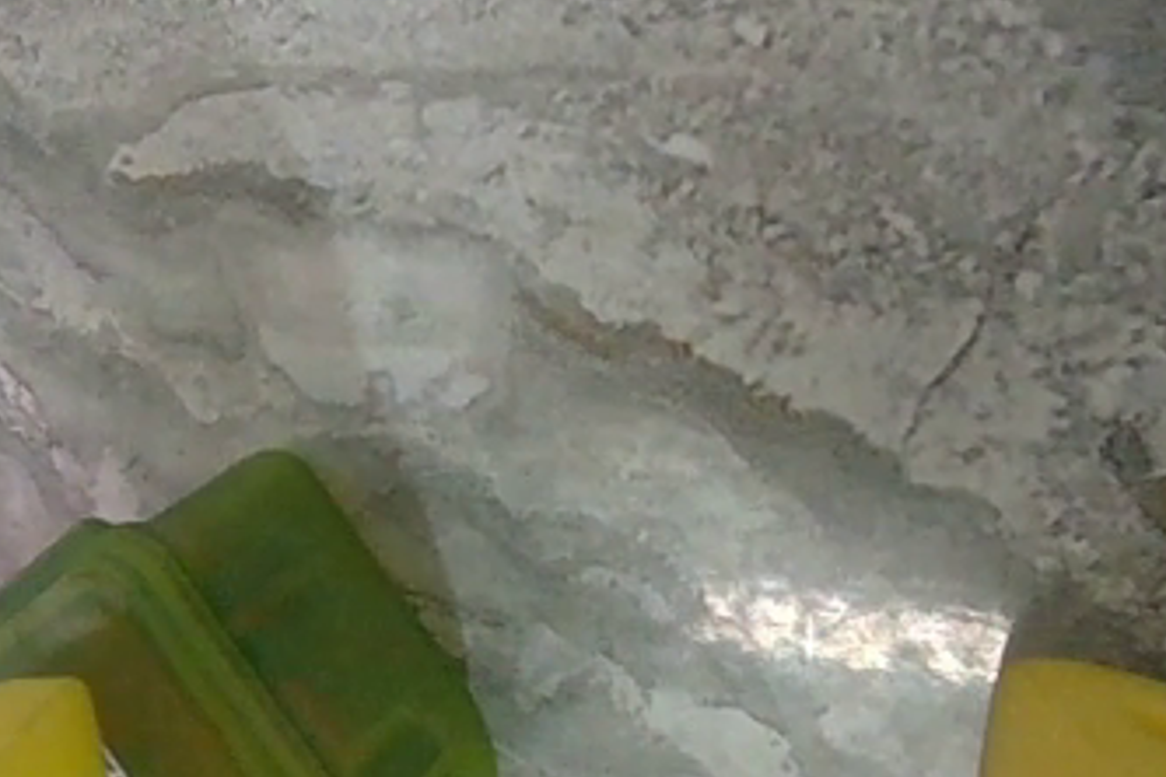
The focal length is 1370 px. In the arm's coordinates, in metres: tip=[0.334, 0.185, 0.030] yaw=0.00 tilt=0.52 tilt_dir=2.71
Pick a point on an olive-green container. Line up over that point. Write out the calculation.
Olive-green container: at (295, 740)
Spot straight below the gripper: (632, 632)
Gap right in the image ~ -0.019 m
Gap up in the image ~ -0.003 m
Image right, in the arm's axes = (cos(yaw), sin(yaw)) = (cos(0.00), sin(0.00)) = (1.000, 0.000)
Image up, in the arm's axes = (-sin(yaw), cos(yaw)) = (0.000, 1.000)
Move = gap right * image right + gap up * image up = -0.019 * (1.000, 0.000) + (-0.003) * (0.000, 1.000) = (-0.019, -0.003) m
Target = tip + move = (0.334, 0.185) + (-0.019, -0.003) = (0.315, 0.182) m
Distance to move = sqrt((-0.019)**2 + (-0.003)**2) = 0.019 m
Lined up before moving (within 0.02 m)? 0.019 < 0.02, so yes
